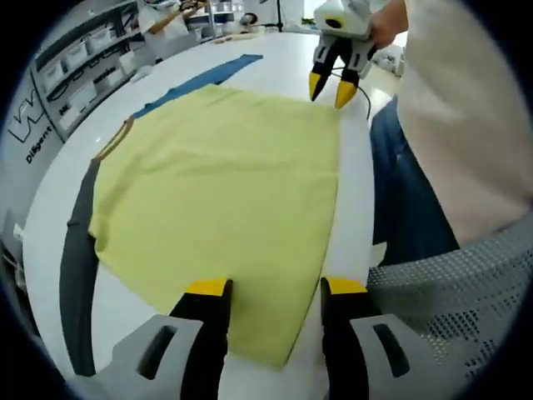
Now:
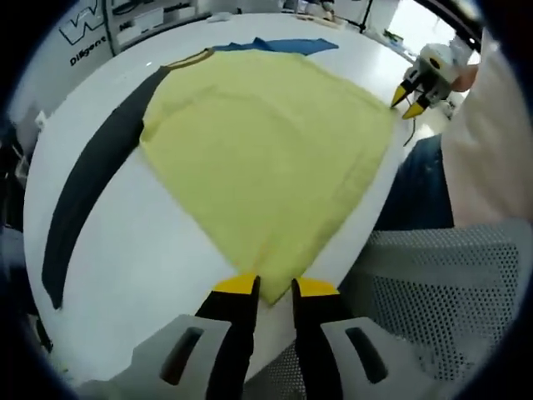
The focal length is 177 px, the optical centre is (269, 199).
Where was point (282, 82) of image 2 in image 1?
[203, 128]
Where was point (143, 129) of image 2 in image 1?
[95, 240]
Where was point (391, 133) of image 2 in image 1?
[341, 129]
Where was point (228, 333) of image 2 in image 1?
on the gripper
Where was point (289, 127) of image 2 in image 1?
[222, 186]
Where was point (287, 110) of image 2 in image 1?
[216, 164]
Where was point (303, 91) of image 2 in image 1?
[228, 129]
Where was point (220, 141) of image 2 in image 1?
[160, 236]
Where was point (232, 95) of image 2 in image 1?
[157, 171]
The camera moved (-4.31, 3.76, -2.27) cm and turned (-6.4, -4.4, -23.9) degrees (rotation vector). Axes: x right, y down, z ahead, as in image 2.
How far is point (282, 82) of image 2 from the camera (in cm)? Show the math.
Match in image 1: (203, 128)
Lens distortion: too large to triangulate
Depth ≈ 23.4 cm
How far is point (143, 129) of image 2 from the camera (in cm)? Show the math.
Match in image 1: (95, 240)
Lens distortion: too large to triangulate
Depth ≈ 17.0 cm
